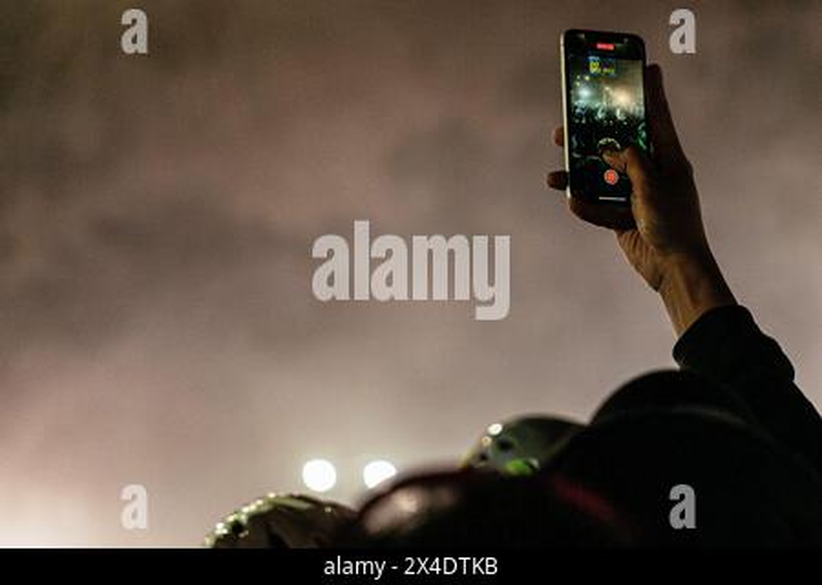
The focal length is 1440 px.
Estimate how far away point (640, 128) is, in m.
1.226
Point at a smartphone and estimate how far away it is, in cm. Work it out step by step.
Location: (601, 110)
Edges: (598, 202), (603, 33)
Size in the image = √((603 - 598)² + (202 - 33)²) = 169 px
Physical size ≈ 14.4 cm
Depth = focal length × physical size / size in the image = 1440 × 14.4 / 169 = 122.7 cm
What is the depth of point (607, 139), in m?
1.212
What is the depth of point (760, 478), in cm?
68.3
